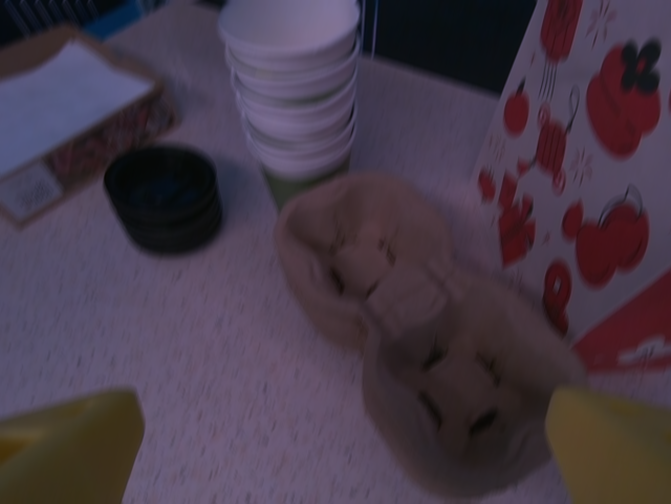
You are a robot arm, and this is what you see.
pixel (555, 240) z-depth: 28.2 centimeters
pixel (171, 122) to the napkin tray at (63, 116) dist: 12.5 centimeters
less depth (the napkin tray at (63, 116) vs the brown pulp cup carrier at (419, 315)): the brown pulp cup carrier
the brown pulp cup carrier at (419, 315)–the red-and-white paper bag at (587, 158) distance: 13.8 centimeters
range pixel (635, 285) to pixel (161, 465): 31.7 centimeters
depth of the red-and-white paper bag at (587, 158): 24.3 centimeters
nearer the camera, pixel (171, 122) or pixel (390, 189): pixel (390, 189)
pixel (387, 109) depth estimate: 50.6 centimeters
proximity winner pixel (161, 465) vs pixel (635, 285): pixel (635, 285)
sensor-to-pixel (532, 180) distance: 31.0 centimeters
